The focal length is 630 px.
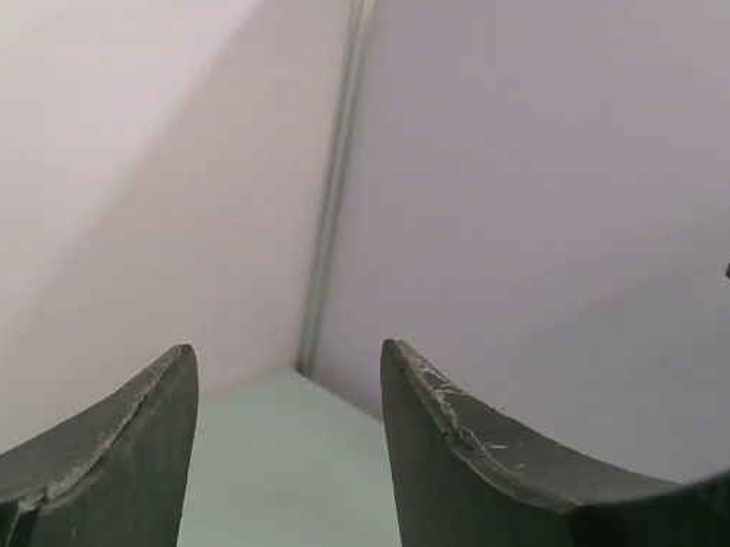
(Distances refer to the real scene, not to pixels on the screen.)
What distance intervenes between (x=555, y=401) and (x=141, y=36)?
0.778 m

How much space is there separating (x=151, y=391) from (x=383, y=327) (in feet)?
3.482

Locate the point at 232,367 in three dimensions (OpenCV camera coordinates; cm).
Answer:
(-24.1, 17.1, 110.5)

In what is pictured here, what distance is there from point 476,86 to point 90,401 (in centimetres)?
73.9

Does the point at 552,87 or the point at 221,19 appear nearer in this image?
the point at 221,19

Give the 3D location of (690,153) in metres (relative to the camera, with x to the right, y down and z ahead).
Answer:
(0.394, -0.147, 0.814)

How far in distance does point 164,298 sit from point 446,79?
0.549 m

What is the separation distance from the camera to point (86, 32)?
2.269 ft

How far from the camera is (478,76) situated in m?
0.955

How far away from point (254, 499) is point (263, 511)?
27mm

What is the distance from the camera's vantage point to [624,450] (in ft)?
3.049

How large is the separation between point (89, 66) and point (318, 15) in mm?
404

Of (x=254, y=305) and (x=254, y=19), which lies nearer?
(x=254, y=19)

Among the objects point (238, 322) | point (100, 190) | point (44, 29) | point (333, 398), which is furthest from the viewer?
point (333, 398)

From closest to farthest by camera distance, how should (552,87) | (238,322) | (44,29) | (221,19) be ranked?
1. (44,29)
2. (221,19)
3. (552,87)
4. (238,322)

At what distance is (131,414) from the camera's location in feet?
0.298

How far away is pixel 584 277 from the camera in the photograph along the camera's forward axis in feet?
3.017

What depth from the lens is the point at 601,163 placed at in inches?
34.53

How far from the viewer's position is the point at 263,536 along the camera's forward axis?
0.806 meters

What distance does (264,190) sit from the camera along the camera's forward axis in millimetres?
1021

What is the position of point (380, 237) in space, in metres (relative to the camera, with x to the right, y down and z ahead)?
(0.024, -0.064, 1.114)

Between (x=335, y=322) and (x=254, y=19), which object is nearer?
(x=254, y=19)

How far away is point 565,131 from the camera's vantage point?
896 millimetres
